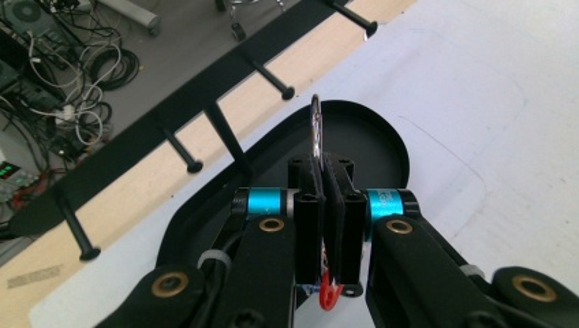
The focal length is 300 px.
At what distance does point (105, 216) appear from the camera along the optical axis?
37.2cm

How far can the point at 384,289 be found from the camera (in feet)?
0.23

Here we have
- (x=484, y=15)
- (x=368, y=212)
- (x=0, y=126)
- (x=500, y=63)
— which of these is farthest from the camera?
(x=0, y=126)

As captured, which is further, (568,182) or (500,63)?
(500,63)

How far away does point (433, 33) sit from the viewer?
1.314 feet

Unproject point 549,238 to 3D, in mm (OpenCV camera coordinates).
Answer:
(257, 73, 291)

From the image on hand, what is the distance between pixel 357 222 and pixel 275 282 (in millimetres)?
34

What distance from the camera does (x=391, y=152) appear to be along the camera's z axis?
34.2cm

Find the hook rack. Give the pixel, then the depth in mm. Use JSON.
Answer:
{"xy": [204, 103], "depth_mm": 182}

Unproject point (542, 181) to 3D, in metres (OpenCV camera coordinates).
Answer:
(0.269, 0.018, 0.312)

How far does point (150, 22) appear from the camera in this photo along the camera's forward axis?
136.8 cm

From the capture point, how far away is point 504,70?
0.37 m

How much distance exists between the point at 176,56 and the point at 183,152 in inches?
53.45

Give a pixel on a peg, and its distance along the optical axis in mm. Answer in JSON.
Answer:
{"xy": [269, 74], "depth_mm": 173}

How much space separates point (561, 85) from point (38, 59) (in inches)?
64.66

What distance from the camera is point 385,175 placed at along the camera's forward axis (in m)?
0.33

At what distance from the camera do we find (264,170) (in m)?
0.35

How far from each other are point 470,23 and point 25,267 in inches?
25.70

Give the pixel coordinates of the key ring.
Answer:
(316, 130)

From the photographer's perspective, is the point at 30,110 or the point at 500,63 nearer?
the point at 500,63
